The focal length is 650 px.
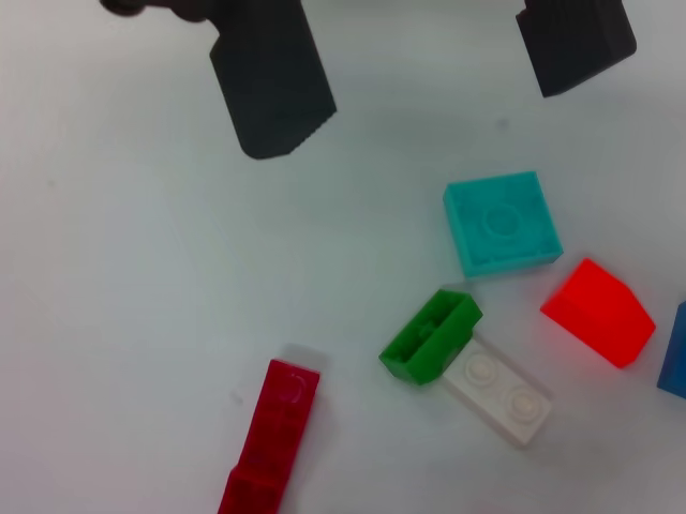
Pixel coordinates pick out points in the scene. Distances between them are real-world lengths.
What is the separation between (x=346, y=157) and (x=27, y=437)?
0.450 ft

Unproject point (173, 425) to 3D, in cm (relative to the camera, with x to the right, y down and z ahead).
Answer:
(-5.3, 5.0, 19.7)

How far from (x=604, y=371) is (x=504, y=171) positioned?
3.07 inches

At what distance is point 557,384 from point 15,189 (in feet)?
0.63

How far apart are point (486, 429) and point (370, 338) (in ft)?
0.15

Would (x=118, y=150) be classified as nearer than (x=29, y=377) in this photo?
No

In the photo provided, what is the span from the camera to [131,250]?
0.22m

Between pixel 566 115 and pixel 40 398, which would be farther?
pixel 566 115

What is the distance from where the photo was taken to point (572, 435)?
204 mm

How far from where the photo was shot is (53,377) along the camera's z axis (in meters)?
0.20

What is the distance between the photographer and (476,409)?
0.20m

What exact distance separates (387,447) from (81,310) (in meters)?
0.11

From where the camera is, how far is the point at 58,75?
24.2 cm

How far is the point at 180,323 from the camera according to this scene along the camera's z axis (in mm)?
209

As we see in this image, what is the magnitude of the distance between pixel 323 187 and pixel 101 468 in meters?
0.12

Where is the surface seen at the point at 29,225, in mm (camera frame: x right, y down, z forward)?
(-107, -12, 219)

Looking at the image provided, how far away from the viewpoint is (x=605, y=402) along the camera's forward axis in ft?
0.69

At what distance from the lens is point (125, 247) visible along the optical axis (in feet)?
0.71

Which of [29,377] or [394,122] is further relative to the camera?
[394,122]

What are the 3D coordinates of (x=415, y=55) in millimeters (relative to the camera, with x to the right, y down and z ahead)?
(26, -81, 257)

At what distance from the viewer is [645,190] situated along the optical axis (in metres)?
0.24
